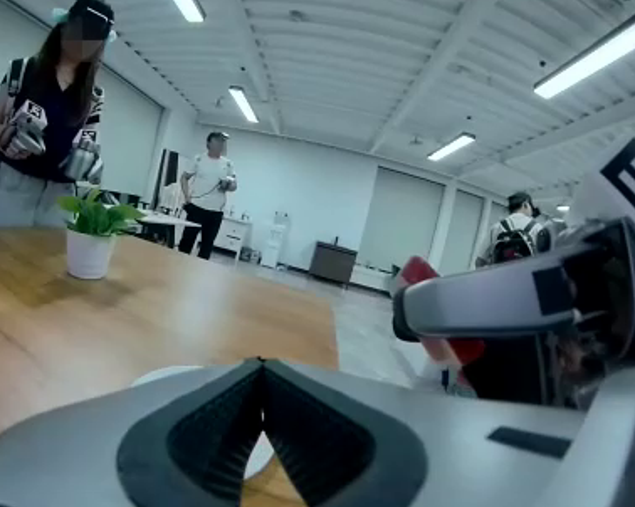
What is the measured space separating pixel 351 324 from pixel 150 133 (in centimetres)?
450.7

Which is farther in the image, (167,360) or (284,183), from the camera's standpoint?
(284,183)

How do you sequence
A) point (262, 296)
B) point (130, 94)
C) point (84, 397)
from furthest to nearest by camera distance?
point (130, 94) → point (262, 296) → point (84, 397)

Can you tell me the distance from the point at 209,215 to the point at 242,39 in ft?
6.324

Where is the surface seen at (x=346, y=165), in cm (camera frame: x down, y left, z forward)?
(-168.3, -60.2, 476.4)

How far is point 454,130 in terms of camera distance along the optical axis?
3433 millimetres

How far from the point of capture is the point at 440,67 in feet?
6.743

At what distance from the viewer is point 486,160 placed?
154.45 inches

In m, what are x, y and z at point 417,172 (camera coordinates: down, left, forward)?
(-1.560, -2.006, 4.846)

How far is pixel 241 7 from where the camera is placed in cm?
165.6

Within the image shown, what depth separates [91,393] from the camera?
0.565ft

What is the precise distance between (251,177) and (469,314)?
16.640 ft

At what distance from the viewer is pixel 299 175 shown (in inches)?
186.90

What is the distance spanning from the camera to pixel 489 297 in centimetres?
9.9

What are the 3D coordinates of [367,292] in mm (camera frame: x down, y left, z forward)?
(759, -958, 4952)

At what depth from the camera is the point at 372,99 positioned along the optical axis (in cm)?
319.3

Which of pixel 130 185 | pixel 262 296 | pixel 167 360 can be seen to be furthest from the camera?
pixel 130 185

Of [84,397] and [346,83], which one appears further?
[346,83]

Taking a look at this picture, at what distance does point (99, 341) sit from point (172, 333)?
0.363 ft

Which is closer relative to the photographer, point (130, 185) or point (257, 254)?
point (130, 185)

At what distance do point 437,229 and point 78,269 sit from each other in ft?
17.682

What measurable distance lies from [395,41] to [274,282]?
8.549ft

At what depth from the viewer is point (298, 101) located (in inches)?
140.92
